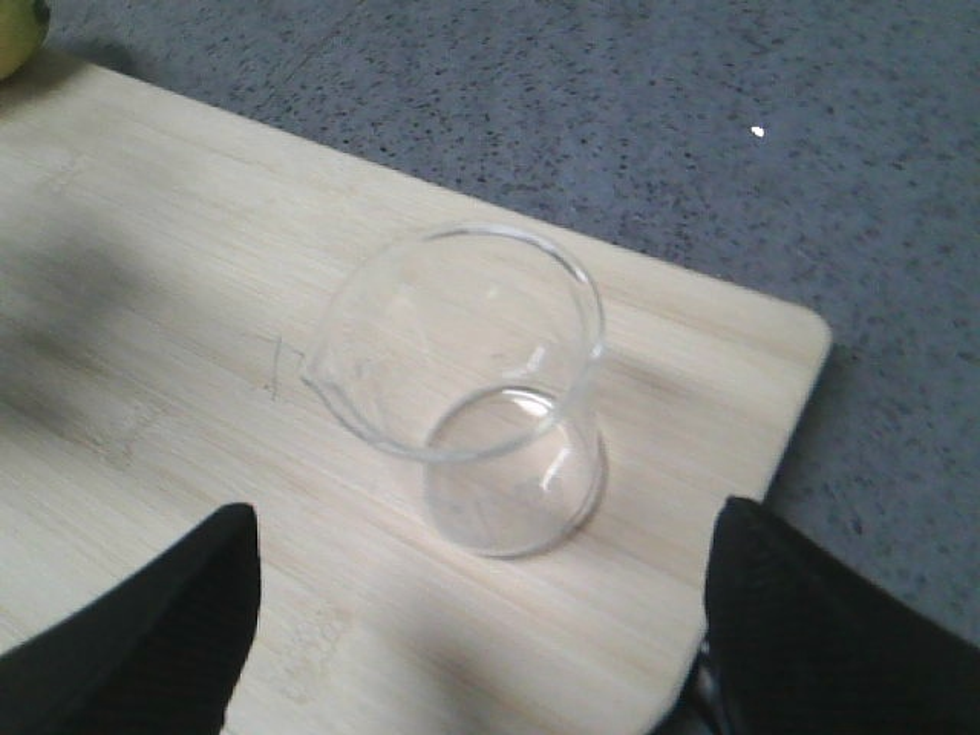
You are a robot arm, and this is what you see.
Q: tool tip to the lemon at (16, 34), distance please
(Unit: mm)
A: Approximately 270 millimetres.
